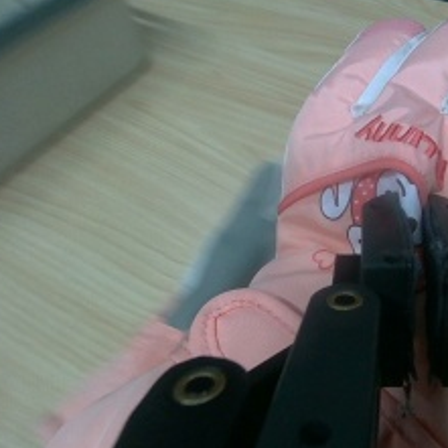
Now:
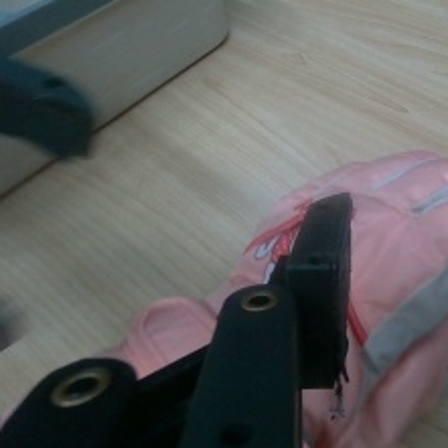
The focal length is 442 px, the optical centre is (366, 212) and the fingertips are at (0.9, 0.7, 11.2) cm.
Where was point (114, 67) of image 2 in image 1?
[40, 98]
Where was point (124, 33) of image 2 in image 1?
[45, 66]
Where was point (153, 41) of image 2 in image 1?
[74, 71]
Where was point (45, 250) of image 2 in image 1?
out of view
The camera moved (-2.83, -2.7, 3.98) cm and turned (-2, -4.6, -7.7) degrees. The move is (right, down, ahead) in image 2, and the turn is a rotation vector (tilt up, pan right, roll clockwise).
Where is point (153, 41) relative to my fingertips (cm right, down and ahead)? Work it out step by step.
Match in image 1: (74, 71)
Lens distortion: small
Corrected for the turn = (74, 71) rotated by (2, 4.6, 7.7) degrees = (140, 26)
Shift in y = 26 - 41 = -15 px
Pixels from centre = 26 - 212 = -186 px
Depth = (focal length · move down - pixels from centre · move ahead) / shift = (442 · (-2.7) - (-186) · 3.98) / (-15) = (-1193.4 - (-740.28)) / (-15) = -453.12 / (-15) = 30.2 cm
Right of the camera ≈ -14.7 cm
Down from the camera ≈ -11.8 cm
From the fingertips = (right, down, depth) - fingertips = (-14.7, -11.8, 30.2) - (0.9, 0.7, 11.2) = (-15.6, -12.5, 19.0) cm
Between the fingers? no
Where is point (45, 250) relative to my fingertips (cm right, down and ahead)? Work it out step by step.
Match in image 1: out of view, so can't triangulate
Depth by eye ≈ 24.8 cm
Right of the camera ≈ -18.2 cm
Down from the camera ≈ 2.2 cm
From the fingertips = (right, down, depth) - fingertips = (-18.2, 2.2, 24.8) - (0.9, 0.7, 11.2) = (-19.1, 1.5, 13.6) cm
Between the fingers? no
